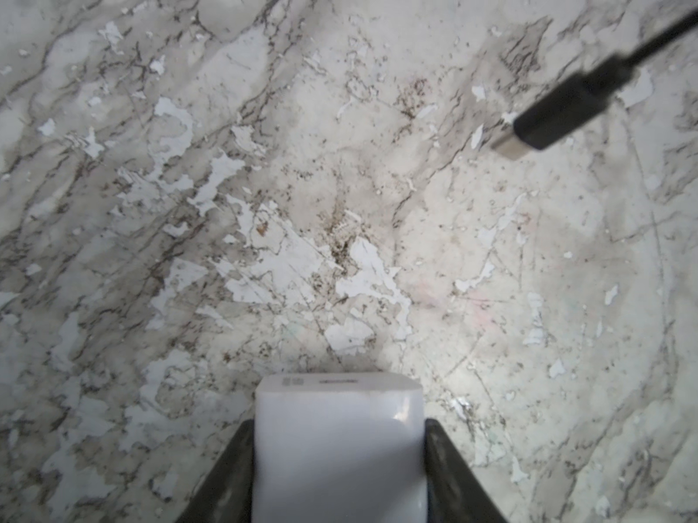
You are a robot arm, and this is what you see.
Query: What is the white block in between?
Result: It is between your two dark gripper fingers.
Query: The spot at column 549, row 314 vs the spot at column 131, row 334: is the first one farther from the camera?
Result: Yes
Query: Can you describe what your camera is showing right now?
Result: A white block with rounded corners sits between two dark gripper fingers over a worn, marble-patterned surface, with the end of a black cable at the upper right.
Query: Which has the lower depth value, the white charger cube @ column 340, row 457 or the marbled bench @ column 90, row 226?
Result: white charger cube
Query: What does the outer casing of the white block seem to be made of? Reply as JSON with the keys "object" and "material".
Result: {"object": "white block", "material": "plastic"}
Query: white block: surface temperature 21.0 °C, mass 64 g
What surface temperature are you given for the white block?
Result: 21.0 °C
